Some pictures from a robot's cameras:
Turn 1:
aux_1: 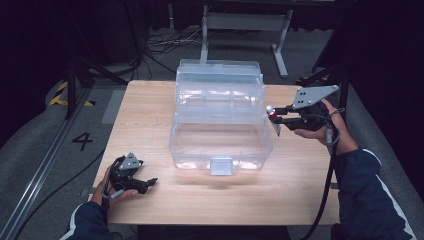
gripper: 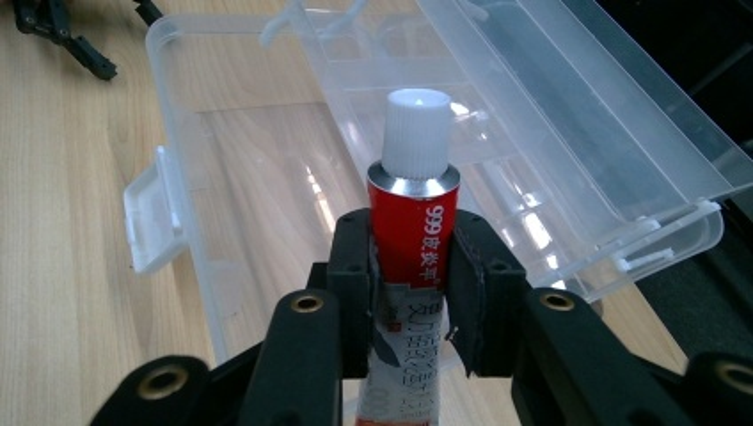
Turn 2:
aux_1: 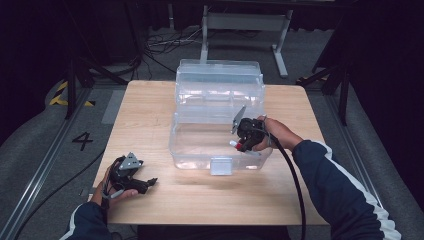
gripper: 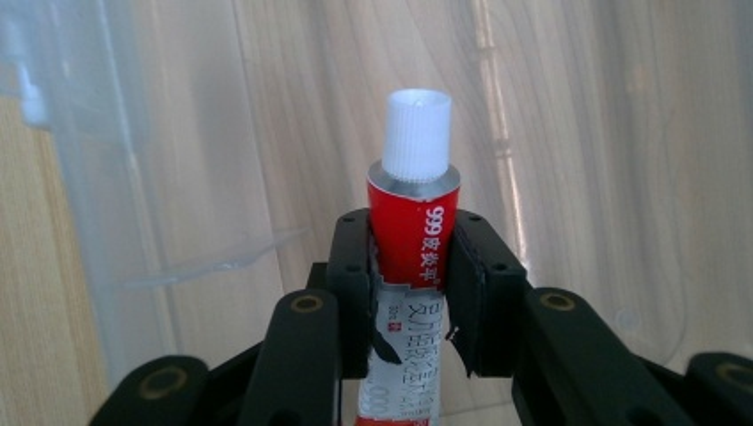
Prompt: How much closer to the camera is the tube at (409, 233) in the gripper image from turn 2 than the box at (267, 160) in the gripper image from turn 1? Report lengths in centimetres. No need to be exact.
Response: 30 centimeters

